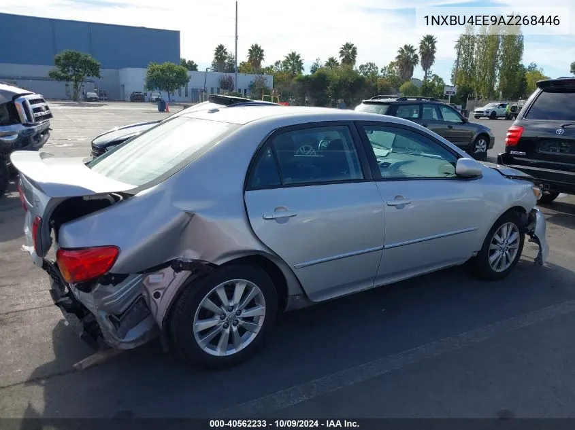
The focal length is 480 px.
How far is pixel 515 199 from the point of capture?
4.58m

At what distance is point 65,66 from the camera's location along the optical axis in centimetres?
5903

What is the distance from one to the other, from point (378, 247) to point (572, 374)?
1.54 metres

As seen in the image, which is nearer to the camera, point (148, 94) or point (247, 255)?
point (247, 255)

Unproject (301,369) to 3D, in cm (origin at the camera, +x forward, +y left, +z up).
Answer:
(326, -10, -104)

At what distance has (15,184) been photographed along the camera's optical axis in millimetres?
8672

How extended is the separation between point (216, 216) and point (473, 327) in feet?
7.61

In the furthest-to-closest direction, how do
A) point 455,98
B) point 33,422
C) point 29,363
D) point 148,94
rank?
point 148,94, point 455,98, point 29,363, point 33,422

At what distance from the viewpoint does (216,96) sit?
4293mm

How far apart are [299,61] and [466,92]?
99.3 ft

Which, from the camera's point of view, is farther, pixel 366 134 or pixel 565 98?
pixel 565 98

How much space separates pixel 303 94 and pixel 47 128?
1645 inches

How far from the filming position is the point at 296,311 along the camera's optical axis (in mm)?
4109

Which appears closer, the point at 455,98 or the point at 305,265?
the point at 305,265

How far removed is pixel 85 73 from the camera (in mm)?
60438

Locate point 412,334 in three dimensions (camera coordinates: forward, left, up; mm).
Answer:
(3746, -967, -930)

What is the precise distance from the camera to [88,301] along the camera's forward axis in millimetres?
2844

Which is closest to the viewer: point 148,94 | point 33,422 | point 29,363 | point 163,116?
point 33,422

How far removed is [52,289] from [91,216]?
0.89 m

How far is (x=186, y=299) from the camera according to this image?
9.62 ft

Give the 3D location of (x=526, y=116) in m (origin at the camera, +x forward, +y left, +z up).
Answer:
(7.21, -3.57, 1.48)

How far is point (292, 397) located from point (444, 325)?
61.8 inches

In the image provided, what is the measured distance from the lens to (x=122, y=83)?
250ft
